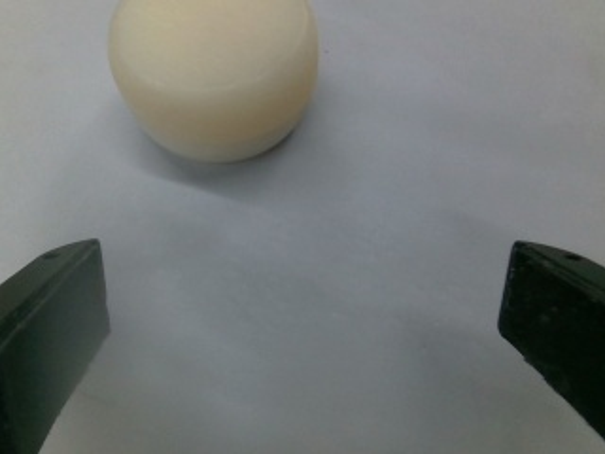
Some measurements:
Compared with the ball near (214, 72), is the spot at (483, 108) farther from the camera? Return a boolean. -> True
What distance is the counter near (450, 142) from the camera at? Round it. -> Approximately 15 cm.
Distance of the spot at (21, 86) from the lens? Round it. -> I'd say 15 cm.
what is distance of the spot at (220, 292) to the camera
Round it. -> 13 cm or so.
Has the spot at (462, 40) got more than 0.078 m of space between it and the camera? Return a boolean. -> True
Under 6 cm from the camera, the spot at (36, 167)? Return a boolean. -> False
